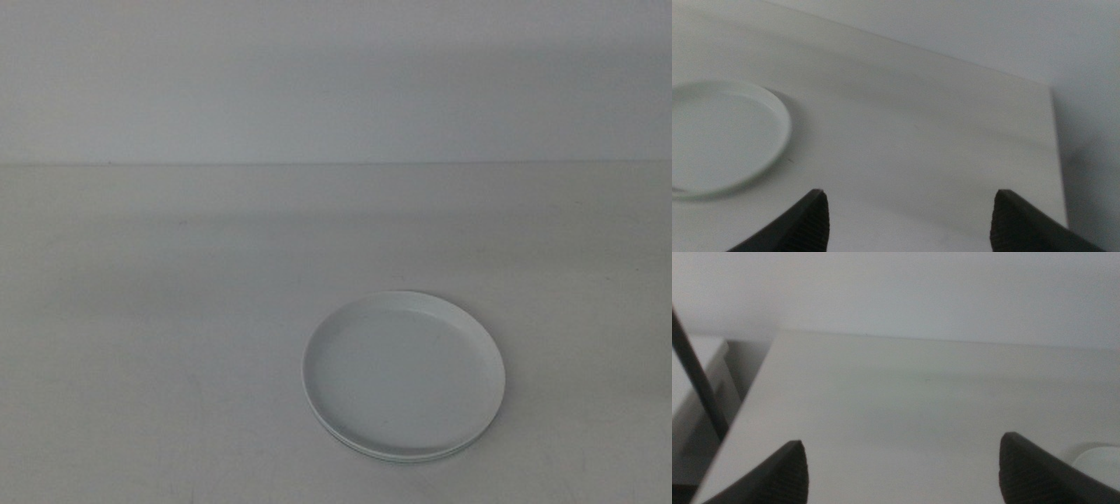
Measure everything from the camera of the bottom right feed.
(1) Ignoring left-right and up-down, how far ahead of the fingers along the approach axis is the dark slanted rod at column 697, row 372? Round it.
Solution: 0.27 meters from the fingertips.
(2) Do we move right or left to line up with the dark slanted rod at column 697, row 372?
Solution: Left, that's it.
